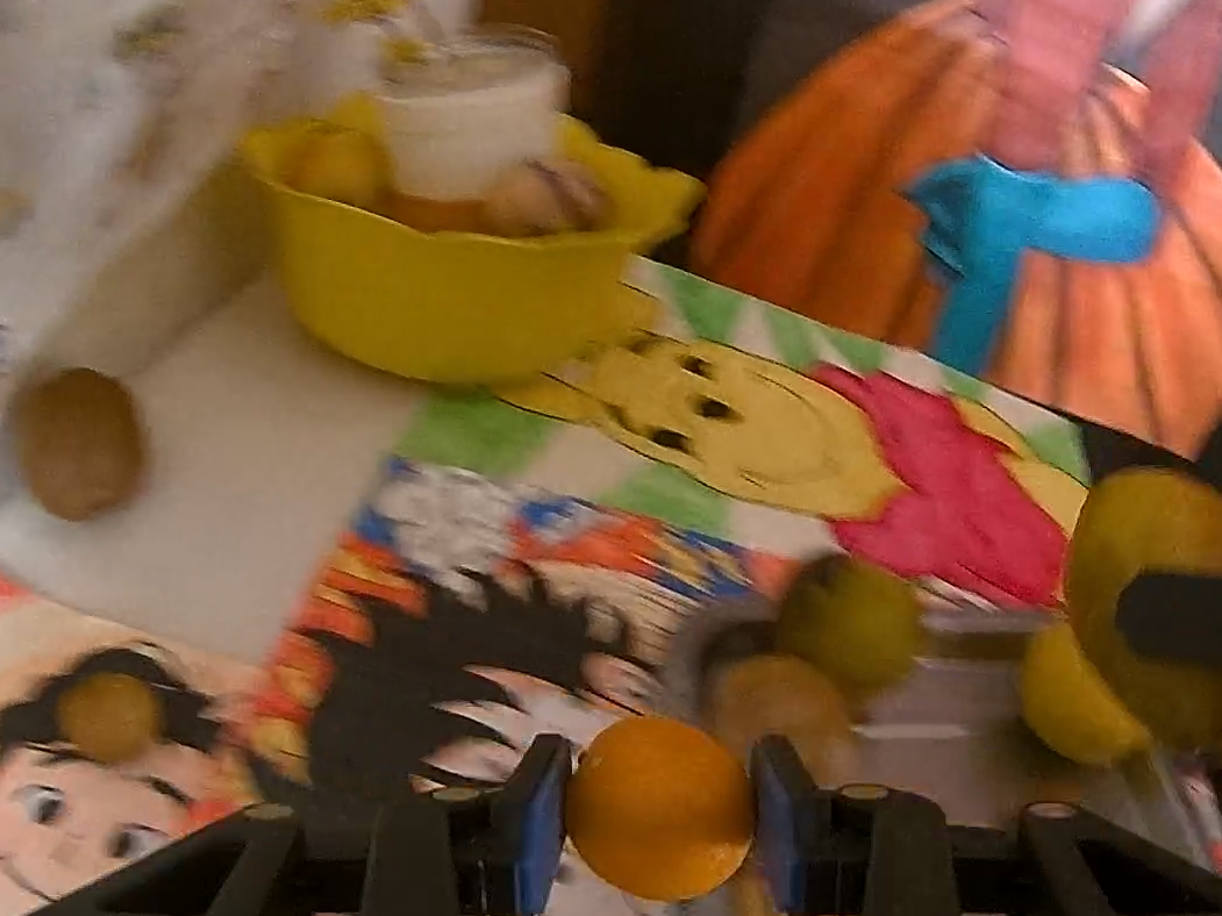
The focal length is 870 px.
Which way in the image should the brown fruit at (80,442) be dragged so it ends up nearer the small round orange at (662,804), left or right? Answer in JSON.

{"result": "right"}

If pixel rows were numbered from the bottom of the photo upward, which of the small round orange at (662,804) or the brown fruit at (80,442) would sit on a higher-numbered row? Answer in JSON.

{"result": "the brown fruit"}

If the image were flipped top-to-bottom, would the brown fruit at (80,442) lie to the left or right of the small round orange at (662,804)? Answer in JSON.

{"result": "left"}

